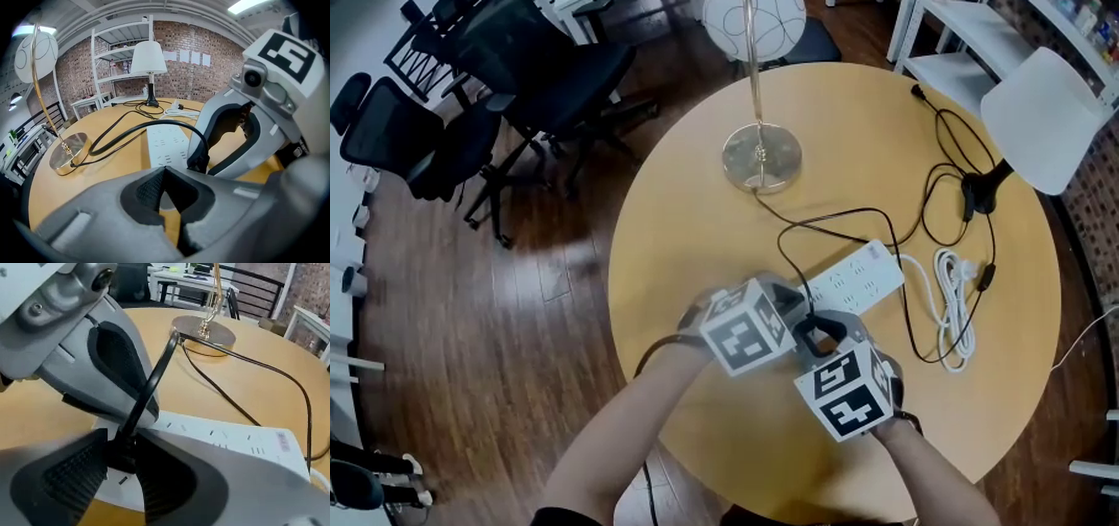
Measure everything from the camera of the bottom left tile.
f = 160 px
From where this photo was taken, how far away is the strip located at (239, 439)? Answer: approx. 162 mm
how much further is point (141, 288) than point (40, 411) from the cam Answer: approx. 1198 mm
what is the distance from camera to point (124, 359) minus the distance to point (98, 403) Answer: approx. 22 mm
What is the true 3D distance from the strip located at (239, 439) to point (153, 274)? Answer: approx. 1551 mm
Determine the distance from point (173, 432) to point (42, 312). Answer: approx. 141 mm
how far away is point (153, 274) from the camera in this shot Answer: approx. 1204 mm
